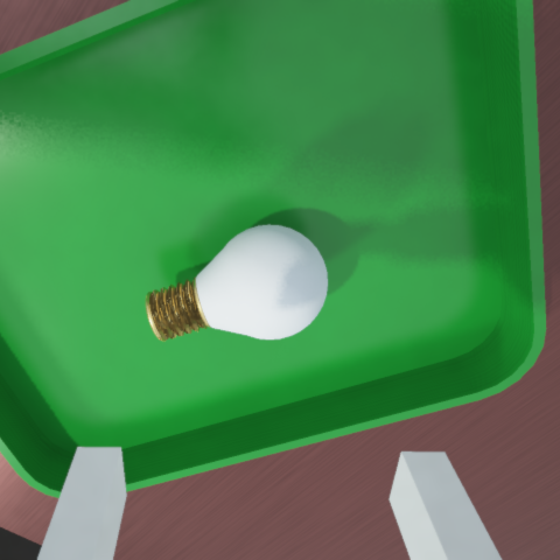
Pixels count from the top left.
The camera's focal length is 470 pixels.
how much to nudge the hand left or right for the tray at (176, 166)
I need it in centimeters.
left: 3.1 cm
How far laterally do the gripper fingers have to travel to be aligned with the point at (302, 5)? I need it in centimeters.
right: 2.3 cm
Check the wrist cam and decide if the hand goes up or down to aim at the tray.
up
Shift needed to aim at the point at (232, 188), excluding any forward motion? I need it in centimeters.
left: 0.5 cm, up: 3.0 cm
Give me the in-plane correction for aiming the gripper at the point at (501, 214). I need it in centimeters.
right: 12.6 cm, up: 1.8 cm
Distance between end-effector fingertips and the bulb? I need it in centimeters.
approximately 9.4 cm
Which direction, up or down in its own view, must the hand go to point right at the point at (302, 5)?
up
